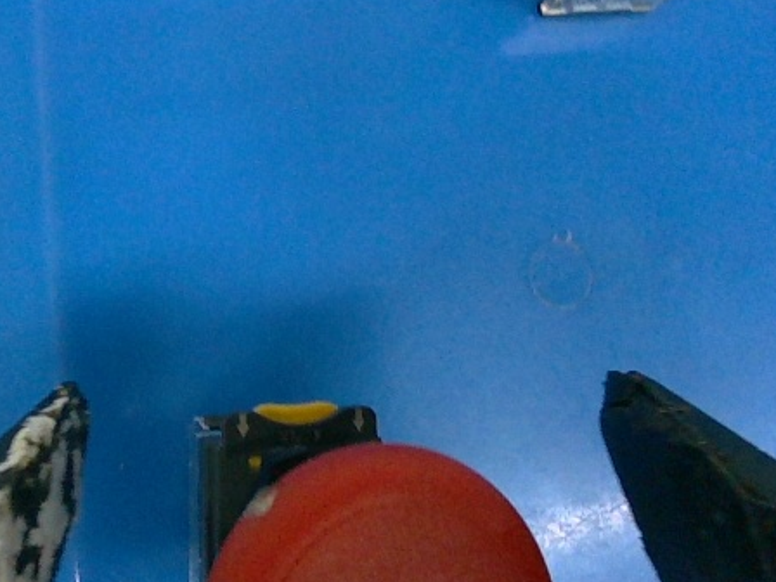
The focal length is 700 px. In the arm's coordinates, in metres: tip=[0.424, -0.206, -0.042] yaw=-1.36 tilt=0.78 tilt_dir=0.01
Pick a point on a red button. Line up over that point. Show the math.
Red button: pixel (380, 549)
Where the gripper would land: (326, 403)
Offset right in the picture ≈ -0.003 m
Offset up in the picture ≈ -0.016 m
Picture right, in the arm's axes = (cos(yaw), sin(yaw)) = (cos(-1.36), sin(-1.36)) = (0.209, -0.978)
Picture up, in the arm's axes = (-sin(yaw), cos(yaw)) = (0.978, 0.209)
Move = offset right · picture right + offset up · picture up = -0.003 · (0.209, -0.978) + (-0.016) · (0.978, 0.209) = (-0.016, 0.000) m
New position = tip + move = (0.424, -0.206) + (-0.016, 0.000) = (0.408, -0.206) m
Distance to move = √((-0.016)² + 0.000²) = 0.016 m
Lined up already (within 0.02 m)? 0.016 < 0.02, so yes
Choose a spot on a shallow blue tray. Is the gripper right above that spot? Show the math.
Shallow blue tray: pixel (239, 127)
Where the gripper would land: (326, 403)
Offset right in the picture ≈ -0.010 m
Offset up in the picture ≈ 0.058 m
Picture right, in the arm's axes = (cos(yaw), sin(yaw)) = (cos(-1.36), sin(-1.36)) = (0.209, -0.978)
Picture up, in the arm's axes = (-sin(yaw), cos(yaw)) = (0.978, 0.209)
Move = offset right · picture right + offset up · picture up = -0.010 · (0.209, -0.978) + 0.058 · (0.978, 0.209) = (0.055, 0.022) m
New position = tip + move = (0.424, -0.206) + (0.055, 0.022) = (0.479, -0.184) m
Distance to move = √(0.055² + 0.022²) = 0.059 m
Lined up (within 0.02 m)? 0.059 ≥ 0.02, so no
